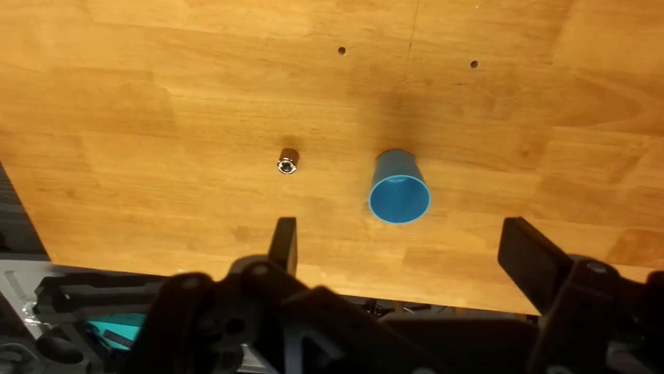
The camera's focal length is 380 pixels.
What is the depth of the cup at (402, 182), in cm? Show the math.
Actual size ≈ 9.8 cm
Edge pixels: (394, 223), (409, 153)
Size in the image = √((409 − 394)² + (223 − 153)²) = 72 px
Depth = focal length × actual size / size in the image = 380 × 9.8 / 72 = 51.7 cm
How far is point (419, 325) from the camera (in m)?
0.094
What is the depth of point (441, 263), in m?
0.649
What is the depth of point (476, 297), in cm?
68.9
